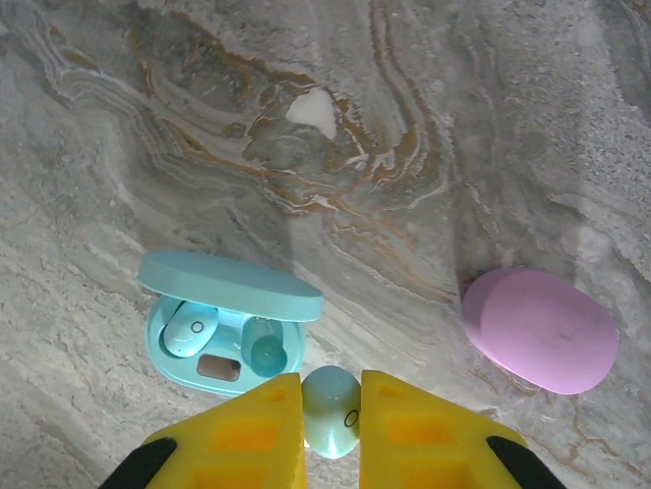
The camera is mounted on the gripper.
Judging from the image, how far is the spot at pixel (176, 402) from the teal charging case at (219, 375)? No need to be exact. -> 3 centimeters
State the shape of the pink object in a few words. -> A smooth, rounded oval.
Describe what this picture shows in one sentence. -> A yellow gripper holds a pale earbud above a grey and brown marbled surface, with an open teal earbud case on the left and a closed pink case on the right.
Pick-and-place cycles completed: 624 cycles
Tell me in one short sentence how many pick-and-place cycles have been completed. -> 624 cycles have been completed.
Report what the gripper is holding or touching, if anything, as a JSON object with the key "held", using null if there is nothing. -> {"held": "pale earbud"}
What's the range from the camera to the teal charging case at (219, 375)? No need to be exact. -> 15 centimeters
